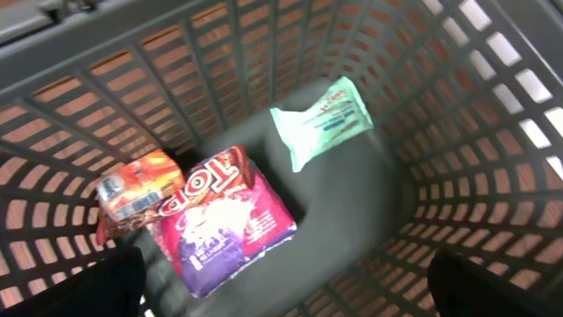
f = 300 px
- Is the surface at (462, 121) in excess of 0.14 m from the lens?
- yep
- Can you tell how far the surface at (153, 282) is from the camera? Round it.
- 32 cm
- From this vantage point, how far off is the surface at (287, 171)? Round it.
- 36 cm
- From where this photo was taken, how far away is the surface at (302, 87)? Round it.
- 38 cm
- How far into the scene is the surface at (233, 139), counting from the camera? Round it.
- 36 cm
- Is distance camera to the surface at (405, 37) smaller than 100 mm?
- nope
